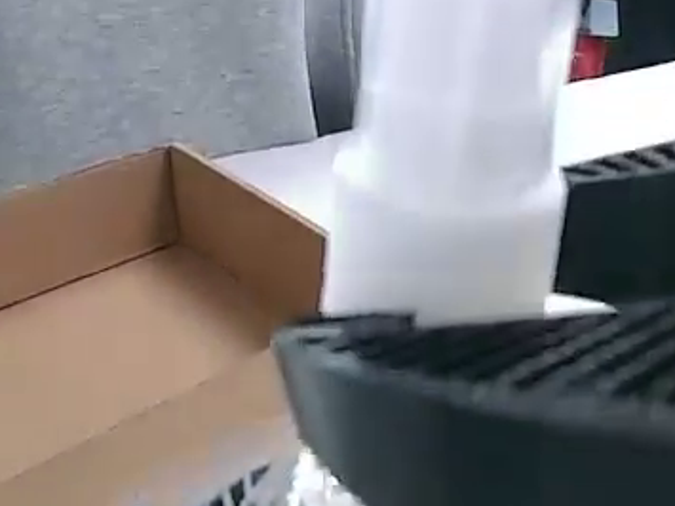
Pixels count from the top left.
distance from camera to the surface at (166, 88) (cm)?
46.5
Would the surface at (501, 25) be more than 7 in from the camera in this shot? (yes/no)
no
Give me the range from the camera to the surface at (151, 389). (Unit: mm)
333
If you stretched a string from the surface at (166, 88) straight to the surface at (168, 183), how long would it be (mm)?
66
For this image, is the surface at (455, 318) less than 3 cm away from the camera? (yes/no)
no
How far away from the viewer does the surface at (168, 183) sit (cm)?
42.6
